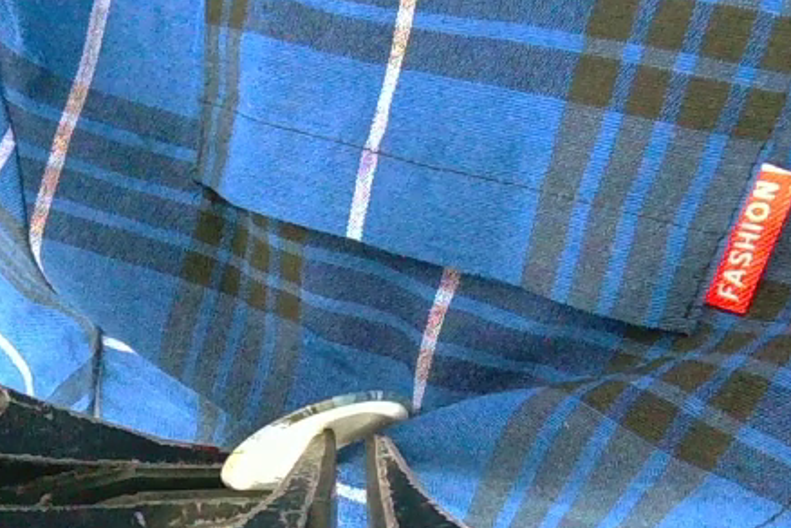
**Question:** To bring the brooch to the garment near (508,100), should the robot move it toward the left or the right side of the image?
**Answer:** right

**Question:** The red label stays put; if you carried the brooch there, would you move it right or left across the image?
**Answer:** right

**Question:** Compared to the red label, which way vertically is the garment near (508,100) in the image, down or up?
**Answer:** up

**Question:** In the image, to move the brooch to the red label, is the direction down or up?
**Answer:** up

